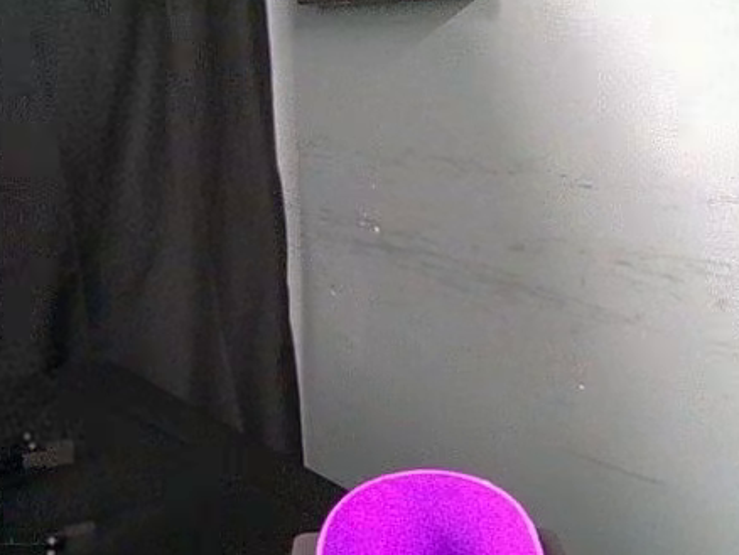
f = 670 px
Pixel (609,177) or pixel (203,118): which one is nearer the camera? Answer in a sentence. Between pixel (609,177) and pixel (203,118), the one closer to the camera is pixel (609,177).
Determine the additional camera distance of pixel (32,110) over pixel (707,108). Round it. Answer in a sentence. Taking pixel (707,108) as the reference, pixel (32,110) is farther away by 8 inches.
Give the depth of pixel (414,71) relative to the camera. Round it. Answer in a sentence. From the look of it, pixel (414,71) is 33 inches from the camera.
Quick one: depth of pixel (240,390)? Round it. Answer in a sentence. From the viewpoint of this photo, pixel (240,390) is 41 inches away.
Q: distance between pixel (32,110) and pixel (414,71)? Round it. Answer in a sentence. From pixel (32,110) to pixel (414,71) it is 19 inches.
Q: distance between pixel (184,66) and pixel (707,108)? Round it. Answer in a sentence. The vector from pixel (184,66) to pixel (707,108) has a length of 26 inches.
